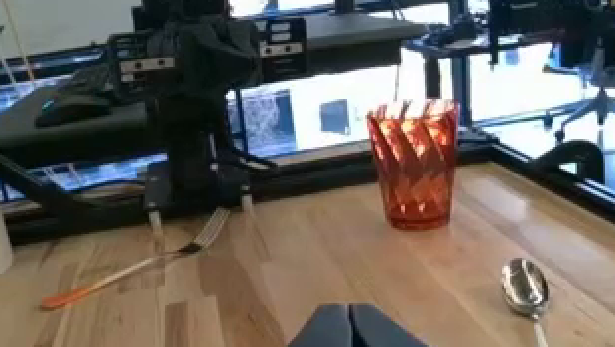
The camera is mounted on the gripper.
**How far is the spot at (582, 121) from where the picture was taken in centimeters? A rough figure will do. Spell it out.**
three hundred fifty-seven centimetres

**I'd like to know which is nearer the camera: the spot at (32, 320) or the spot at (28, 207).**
the spot at (32, 320)

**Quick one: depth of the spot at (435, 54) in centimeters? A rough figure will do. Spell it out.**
two hundred fifty-six centimetres

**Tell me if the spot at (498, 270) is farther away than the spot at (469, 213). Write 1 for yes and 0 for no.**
0

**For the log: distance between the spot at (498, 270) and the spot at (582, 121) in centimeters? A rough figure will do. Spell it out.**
three hundred thirty-four centimetres

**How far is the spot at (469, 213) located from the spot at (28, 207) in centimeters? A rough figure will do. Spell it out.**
fifty-three centimetres

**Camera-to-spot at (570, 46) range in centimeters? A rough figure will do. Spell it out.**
two hundred ninety-two centimetres

